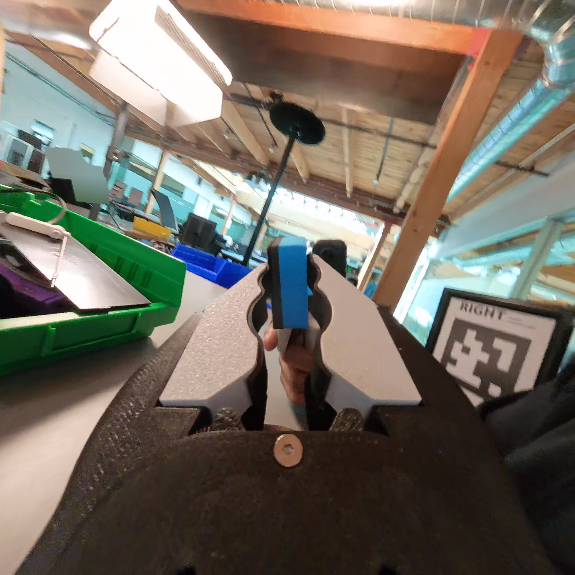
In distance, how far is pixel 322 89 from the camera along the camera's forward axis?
2.092 m

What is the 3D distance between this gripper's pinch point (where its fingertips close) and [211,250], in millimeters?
2821

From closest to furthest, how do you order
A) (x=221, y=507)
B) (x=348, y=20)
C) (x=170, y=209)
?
(x=221, y=507), (x=348, y=20), (x=170, y=209)

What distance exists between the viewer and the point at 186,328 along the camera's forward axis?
87 mm

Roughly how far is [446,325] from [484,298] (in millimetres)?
107

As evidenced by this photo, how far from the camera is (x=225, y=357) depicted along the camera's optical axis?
0.075 metres

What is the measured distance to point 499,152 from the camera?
215.1 centimetres

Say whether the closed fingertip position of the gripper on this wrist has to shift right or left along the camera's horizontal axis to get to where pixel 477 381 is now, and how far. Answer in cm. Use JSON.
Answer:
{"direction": "right", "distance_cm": 41.7}

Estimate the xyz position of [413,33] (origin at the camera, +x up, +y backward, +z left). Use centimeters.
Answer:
(182.2, -173.0, -90.3)

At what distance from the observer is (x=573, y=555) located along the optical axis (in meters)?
0.175

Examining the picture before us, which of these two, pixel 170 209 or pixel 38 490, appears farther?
pixel 170 209

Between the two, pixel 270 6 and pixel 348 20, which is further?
pixel 270 6

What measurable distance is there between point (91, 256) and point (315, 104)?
4241 mm

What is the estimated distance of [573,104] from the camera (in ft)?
7.481

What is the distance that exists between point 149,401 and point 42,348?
0.170 metres

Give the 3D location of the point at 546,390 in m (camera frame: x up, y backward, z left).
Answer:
(-0.100, -0.236, -0.254)

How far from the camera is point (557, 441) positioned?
0.674ft

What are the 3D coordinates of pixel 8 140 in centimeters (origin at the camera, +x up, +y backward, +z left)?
(158.3, -259.9, 300.2)

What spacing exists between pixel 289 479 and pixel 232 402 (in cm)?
2.8

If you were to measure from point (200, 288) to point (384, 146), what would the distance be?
14.907 ft

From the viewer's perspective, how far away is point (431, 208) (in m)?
1.622

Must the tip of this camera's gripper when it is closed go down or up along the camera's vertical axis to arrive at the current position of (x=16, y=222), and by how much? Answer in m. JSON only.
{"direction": "up", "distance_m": 0.051}

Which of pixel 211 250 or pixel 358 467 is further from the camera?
pixel 211 250

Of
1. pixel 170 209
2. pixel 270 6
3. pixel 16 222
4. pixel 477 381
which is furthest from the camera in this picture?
pixel 170 209

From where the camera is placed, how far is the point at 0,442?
0.133m

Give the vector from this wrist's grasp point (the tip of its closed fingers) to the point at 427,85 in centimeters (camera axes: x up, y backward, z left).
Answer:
(151.2, -167.3, -105.7)

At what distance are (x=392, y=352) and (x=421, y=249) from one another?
181.7cm
